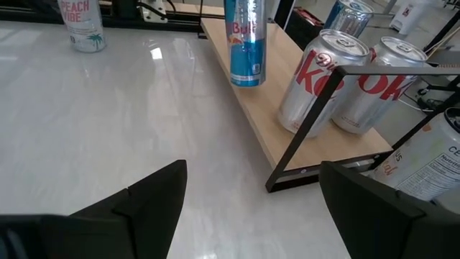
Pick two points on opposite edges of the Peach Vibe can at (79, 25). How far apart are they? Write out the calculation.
True size ≈ 5.7 cm
Endpoints: (67, 28), (101, 20)
Apparent size = √((101 − 67)² + (28 − 20)²) = 35 px
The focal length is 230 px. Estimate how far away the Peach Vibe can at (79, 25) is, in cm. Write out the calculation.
Depth = focal length × true size / apparent size = 230 × 5.7 / 35 = 37.5 cm
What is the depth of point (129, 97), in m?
0.379
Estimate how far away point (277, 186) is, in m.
0.316
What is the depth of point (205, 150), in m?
0.336
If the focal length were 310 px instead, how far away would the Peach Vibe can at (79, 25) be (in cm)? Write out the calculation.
Depth = focal length × true size / apparent size = 310 × 5.7 / 35 = 50.5 cm
